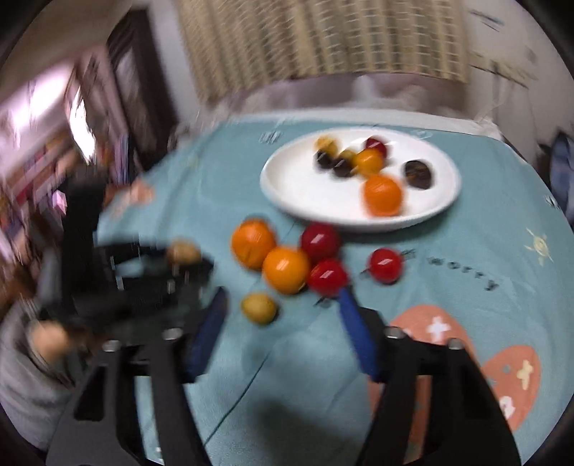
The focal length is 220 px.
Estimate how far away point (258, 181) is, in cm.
33.7
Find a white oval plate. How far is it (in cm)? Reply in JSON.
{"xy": [309, 193], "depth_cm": 27.8}
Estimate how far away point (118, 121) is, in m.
1.414
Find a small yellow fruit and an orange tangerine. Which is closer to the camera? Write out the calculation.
Small yellow fruit: pixel (258, 306), depth ≈ 16.1 cm
Orange tangerine: pixel (381, 191), depth ≈ 19.4 cm
Comparison: 16.1 < 19.4
Closer to the camera: small yellow fruit
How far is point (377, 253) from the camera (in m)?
0.171
